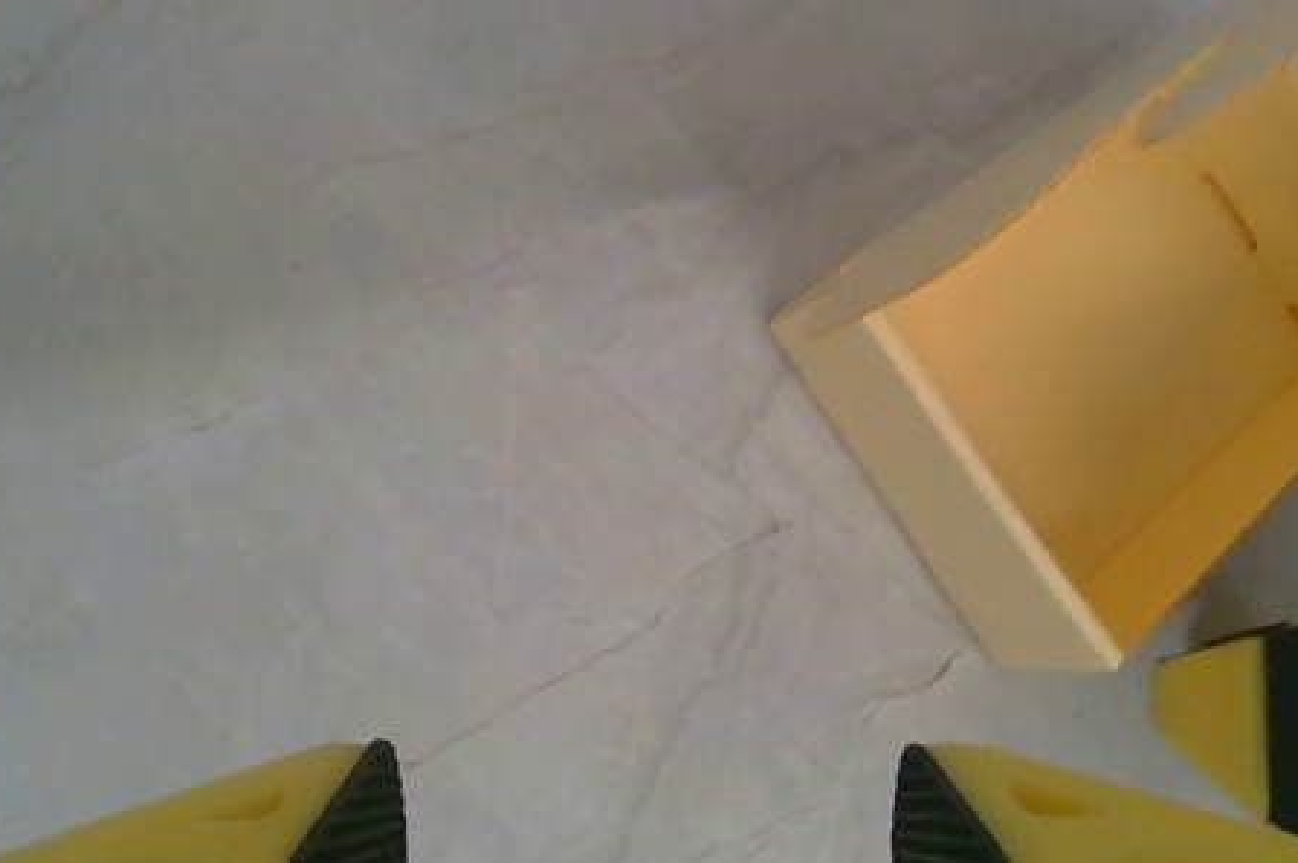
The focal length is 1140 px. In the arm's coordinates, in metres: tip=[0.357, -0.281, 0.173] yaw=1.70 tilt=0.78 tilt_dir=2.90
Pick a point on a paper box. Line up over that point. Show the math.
Paper box: at (1148, 372)
Going straight down, the gripper lands at: (393, 727)
Offset right in the picture ≈ 0.197 m
Offset up in the picture ≈ 0.089 m
Picture right, in the arm's axes = (cos(yaw), sin(yaw)) = (cos(1.70), sin(1.70)) = (-0.129, 0.992)
Picture up, in the arm's axes = (-sin(yaw), cos(yaw)) = (-0.992, -0.129)
Move = offset right * picture right + offset up * picture up = 0.197 * (-0.129, 0.992) + 0.089 * (-0.992, -0.129) = (-0.114, 0.184) m
Goal = tip + move = (0.357, -0.281) + (-0.114, 0.184) = (0.243, -0.097) m
Length of the move = sqrt((-0.114)^2 + 0.184^2) = 0.216 m
Lined up to begin with (within 0.02 m)? 0.216 >= 0.02, so no
